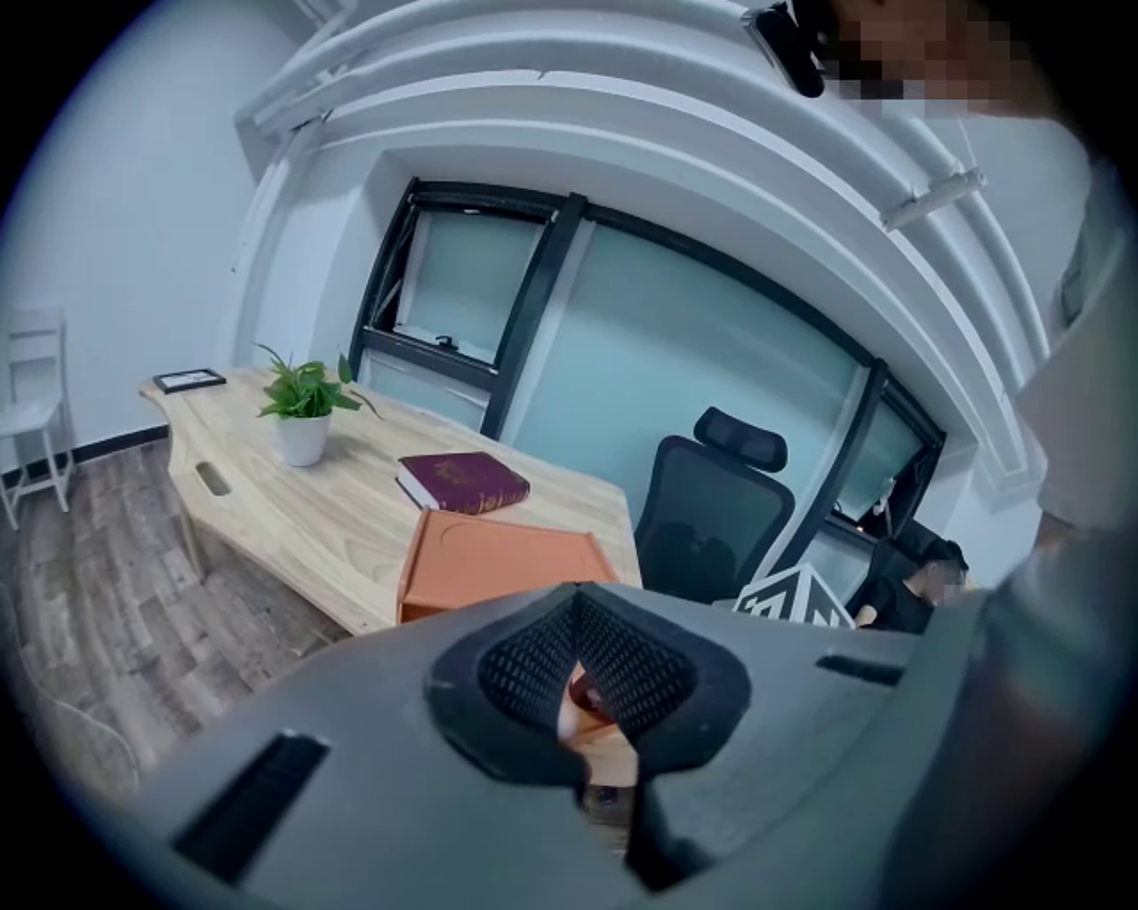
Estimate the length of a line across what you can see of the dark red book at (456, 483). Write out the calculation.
Real span ≈ 25.5 cm
Edge pixels: (399, 483), (528, 483)
Apparent span = 528 - 399 = 129 px
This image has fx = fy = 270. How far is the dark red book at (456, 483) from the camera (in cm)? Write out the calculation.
Distance = focal length * real span / apparent span = 270 * 25.5 / 129 = 53.4 cm
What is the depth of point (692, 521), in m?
0.854
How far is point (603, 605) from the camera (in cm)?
8.8
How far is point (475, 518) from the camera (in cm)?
34.3
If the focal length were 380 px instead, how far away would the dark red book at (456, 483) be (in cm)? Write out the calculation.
Distance = focal length * real span / apparent span = 380 * 25.5 / 129 = 75.1 cm
